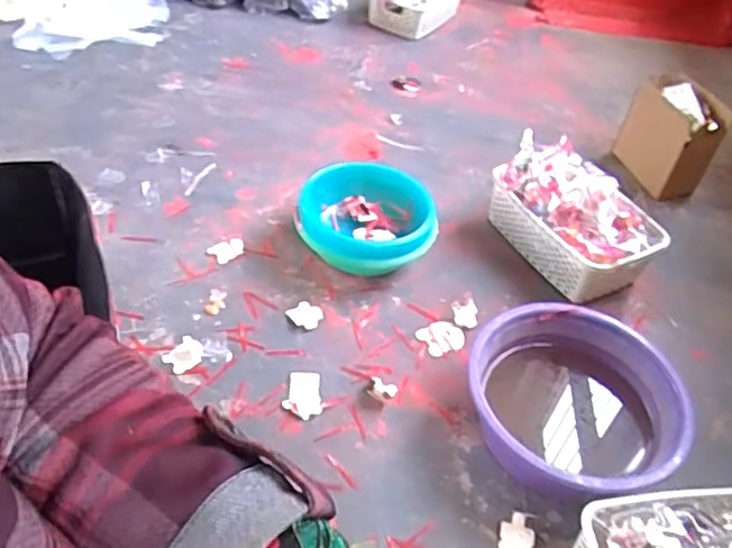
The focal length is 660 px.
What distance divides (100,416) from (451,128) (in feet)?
4.34

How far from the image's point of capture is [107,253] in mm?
1123

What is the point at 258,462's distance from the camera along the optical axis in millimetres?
262

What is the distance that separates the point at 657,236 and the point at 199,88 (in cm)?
104.0

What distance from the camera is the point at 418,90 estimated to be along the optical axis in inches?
64.20

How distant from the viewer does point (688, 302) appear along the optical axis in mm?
1171

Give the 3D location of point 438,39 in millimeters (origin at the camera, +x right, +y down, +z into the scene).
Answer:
(201, -648, 1840)

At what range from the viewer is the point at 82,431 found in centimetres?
26.3

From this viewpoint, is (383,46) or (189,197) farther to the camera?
(383,46)

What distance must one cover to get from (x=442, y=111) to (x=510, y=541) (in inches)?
40.00

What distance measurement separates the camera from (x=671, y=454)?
83.1cm

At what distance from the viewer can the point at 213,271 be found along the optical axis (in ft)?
3.67

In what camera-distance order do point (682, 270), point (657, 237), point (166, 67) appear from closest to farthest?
point (657, 237)
point (682, 270)
point (166, 67)

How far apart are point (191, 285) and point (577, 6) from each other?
1580mm

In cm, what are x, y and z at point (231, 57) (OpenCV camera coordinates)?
(-32.9, -53.0, 163.1)

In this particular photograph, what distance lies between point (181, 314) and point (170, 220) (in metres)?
0.23

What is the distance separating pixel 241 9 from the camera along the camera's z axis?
5.954 feet

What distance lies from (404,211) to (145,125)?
0.62 m

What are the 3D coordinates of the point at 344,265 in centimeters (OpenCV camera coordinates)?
(-3.6, -1.4, 108.6)

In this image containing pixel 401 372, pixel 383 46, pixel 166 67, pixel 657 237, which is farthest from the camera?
pixel 383 46

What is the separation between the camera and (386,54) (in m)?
1.72

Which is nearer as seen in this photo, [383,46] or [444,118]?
[444,118]

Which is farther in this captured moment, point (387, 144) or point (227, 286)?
point (387, 144)
